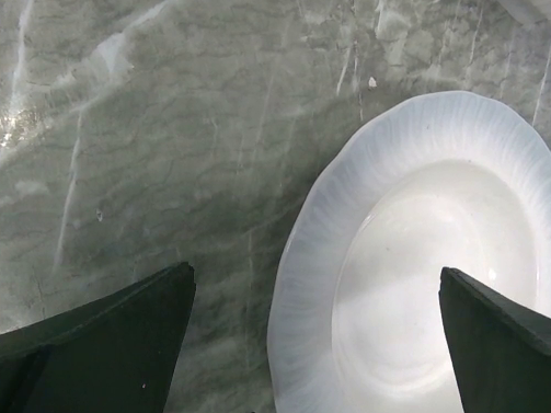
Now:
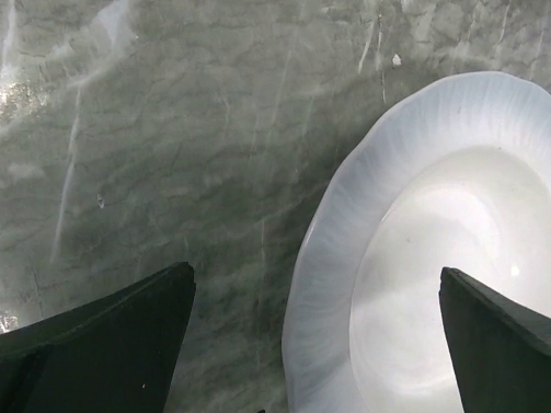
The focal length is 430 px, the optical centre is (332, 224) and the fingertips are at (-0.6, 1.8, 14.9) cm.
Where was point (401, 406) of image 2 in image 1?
[384, 406]
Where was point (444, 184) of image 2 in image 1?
[418, 195]
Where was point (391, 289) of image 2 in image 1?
[371, 294]
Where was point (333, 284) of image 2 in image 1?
[315, 287]
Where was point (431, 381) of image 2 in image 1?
[413, 381]
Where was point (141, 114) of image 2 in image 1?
[136, 135]
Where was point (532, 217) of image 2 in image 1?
[506, 225]
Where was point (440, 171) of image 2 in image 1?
[415, 183]
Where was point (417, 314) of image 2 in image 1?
[397, 318]
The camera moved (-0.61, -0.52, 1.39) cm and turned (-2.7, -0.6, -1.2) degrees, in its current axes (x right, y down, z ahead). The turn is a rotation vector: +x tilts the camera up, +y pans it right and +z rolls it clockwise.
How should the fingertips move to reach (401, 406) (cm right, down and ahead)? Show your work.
Same point in image 1: (384, 406)
Lens distortion: small
With the camera's turn undone = (384, 406) rotated by (2.7, 0.6, 1.2) degrees = (384, 384)
Shift in y = 384 - 406 = -22 px
Pixels from centre = 384 - 224 = 160 px
Depth = (focal length * move down - pixels from centre * move ahead) / shift = (430 * (-0.52) - 160 * 1.39) / (-22) = (-223.6 - 222.4) / (-22) = -446 / (-22) = 20.3 cm
Right of the camera = (x - centre x) * depth / focal length = (401 - 332) * 20.3 / 430 = 3.3 cm
Down from the camera = (y - centre y) * depth / focal length = (406 - 224) * 20.3 / 430 = 8.6 cm
Offset = (right, down, depth) - fingertips = (3.3, 8.6, 20.3) - (-0.6, 1.8, 14.9) = (3.9, 6.8, 5.4) cm
Between the fingers? no
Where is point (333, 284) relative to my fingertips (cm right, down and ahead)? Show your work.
Same point in image 1: (315, 287)
Lens distortion: small
With the camera's turn undone = (315, 287) rotated by (2.7, 0.6, 1.2) degrees = (318, 266)
Shift in y = 266 - 284 = -18 px
Pixels from centre = 266 - 224 = 42 px
Depth = (focal length * move down - pixels from centre * move ahead) / shift = (430 * (-0.52) - 42 * 1.39) / (-18) = (-223.6 - 58.38) / (-18) = -281.98 / (-18) = 15.7 cm
Right of the camera = (x - centre x) * depth / focal length = (333 - 332) * 15.7 / 430 = 0.0 cm
Down from the camera = (y - centre y) * depth / focal length = (284 - 224) * 15.7 / 430 = 2.2 cm
Offset = (right, down, depth) - fingertips = (0.0, 2.2, 15.7) - (-0.6, 1.8, 14.9) = (0.6, 0.4, 0.8) cm
Between the fingers? yes
